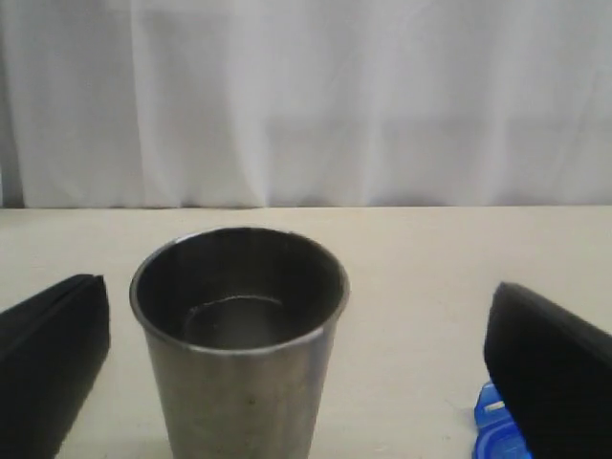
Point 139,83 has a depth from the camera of 48.7 cm.
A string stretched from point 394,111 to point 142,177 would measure 29.7 cm.
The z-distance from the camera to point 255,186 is 55.5 cm.
